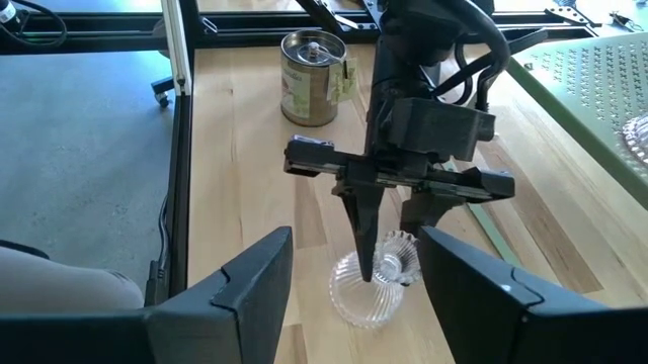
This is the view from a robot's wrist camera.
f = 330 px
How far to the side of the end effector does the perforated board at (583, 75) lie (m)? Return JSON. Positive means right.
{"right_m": 0.214}
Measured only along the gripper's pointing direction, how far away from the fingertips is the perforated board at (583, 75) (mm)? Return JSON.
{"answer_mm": 209}
